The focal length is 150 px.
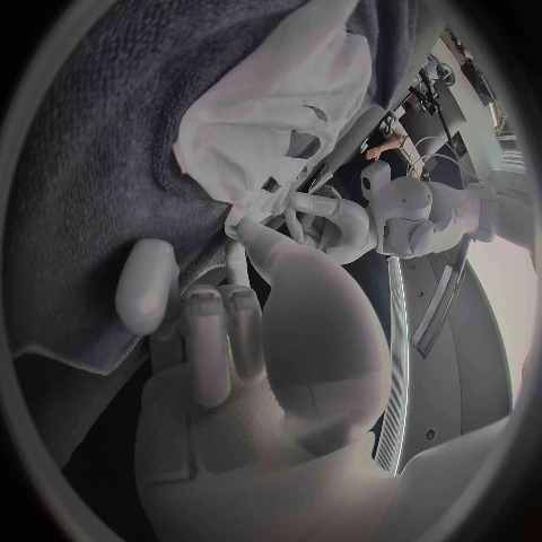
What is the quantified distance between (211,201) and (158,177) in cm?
4.3

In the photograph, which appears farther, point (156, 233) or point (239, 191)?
point (239, 191)

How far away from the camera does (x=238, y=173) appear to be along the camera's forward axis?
0.266 feet

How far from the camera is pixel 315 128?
97 millimetres

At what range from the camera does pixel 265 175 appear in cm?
10.8

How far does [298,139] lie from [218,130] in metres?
0.080

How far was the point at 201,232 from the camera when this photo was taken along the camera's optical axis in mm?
101

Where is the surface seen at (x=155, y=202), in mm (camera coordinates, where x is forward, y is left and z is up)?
(50, 46, 22)

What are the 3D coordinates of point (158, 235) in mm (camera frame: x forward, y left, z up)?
(65, 55, 14)

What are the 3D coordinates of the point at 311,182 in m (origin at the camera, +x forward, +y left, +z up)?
(0.284, -0.090, 0.144)

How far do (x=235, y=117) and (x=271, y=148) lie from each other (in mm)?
43

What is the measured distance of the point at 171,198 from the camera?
0.056 meters

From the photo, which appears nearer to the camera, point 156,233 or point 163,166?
point 163,166

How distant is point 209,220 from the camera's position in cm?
9.9

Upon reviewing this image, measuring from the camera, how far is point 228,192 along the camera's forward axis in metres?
0.088

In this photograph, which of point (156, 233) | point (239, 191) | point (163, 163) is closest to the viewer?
point (163, 163)

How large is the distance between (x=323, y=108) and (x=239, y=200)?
0.085 meters

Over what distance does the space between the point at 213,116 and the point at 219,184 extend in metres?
0.035

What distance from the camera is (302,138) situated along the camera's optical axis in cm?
10.4

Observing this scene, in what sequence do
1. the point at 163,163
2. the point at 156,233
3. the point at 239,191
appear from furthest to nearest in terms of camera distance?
the point at 239,191 → the point at 156,233 → the point at 163,163

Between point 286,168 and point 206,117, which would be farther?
point 286,168

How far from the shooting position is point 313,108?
7.6 centimetres
